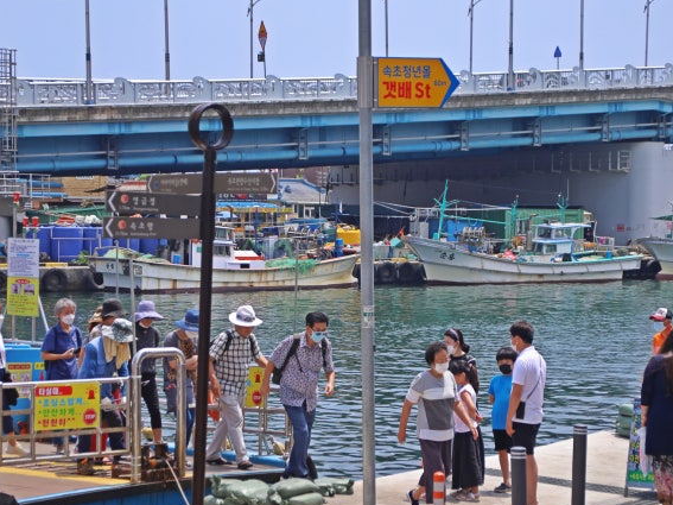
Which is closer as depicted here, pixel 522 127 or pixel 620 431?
pixel 620 431

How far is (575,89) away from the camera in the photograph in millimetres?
77193

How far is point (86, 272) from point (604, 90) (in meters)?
33.1

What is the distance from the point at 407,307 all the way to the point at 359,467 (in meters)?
37.2

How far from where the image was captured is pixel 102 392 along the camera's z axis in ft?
51.9

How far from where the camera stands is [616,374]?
33646 millimetres

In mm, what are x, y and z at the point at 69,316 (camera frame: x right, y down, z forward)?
(-3179, 763, 15875)

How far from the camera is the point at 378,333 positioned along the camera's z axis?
1768 inches

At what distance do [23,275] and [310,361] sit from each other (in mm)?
6436

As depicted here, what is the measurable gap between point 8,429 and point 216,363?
2.53m

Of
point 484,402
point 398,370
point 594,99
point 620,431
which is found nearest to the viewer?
point 620,431

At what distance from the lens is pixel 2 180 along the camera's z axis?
54759 mm

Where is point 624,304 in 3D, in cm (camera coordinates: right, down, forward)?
(1304, 236, 5976)

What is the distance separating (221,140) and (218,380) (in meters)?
5.64

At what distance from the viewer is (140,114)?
62638 millimetres

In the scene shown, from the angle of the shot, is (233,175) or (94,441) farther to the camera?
(94,441)

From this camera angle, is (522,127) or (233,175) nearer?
(233,175)

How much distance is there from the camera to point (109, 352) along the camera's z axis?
50.1 feet

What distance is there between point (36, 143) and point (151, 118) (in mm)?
5545

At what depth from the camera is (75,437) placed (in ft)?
56.5

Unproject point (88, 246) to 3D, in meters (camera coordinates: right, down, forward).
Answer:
(-12.77, -0.30, 68.66)

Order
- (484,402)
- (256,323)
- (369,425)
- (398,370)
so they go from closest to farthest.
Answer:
(369,425), (256,323), (484,402), (398,370)

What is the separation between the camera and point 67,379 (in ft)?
51.5
